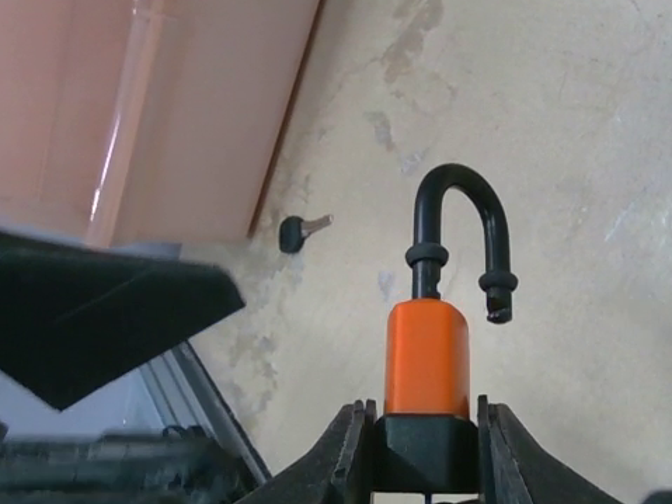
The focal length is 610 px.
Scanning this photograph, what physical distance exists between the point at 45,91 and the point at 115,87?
0.038 meters

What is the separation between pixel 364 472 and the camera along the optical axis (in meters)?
0.107

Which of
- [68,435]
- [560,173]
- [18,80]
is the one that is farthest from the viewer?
[68,435]

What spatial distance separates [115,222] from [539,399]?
0.308 m

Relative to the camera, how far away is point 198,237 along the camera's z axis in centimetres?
48.3

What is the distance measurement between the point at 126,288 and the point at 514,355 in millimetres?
163

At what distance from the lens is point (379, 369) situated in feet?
1.151

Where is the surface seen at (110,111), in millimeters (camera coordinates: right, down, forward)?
(-138, -87, 414)

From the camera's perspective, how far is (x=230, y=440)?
1.684 ft

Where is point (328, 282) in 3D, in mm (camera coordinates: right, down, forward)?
(-3, 21, 408)

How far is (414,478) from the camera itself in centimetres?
11.8

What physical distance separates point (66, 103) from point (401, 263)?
8.96 inches

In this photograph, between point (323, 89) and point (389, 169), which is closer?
point (389, 169)

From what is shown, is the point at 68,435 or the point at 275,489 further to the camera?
the point at 68,435

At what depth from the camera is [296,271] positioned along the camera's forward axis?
1.465ft

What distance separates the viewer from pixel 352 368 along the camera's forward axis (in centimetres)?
37.4

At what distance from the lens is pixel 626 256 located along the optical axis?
0.223 meters
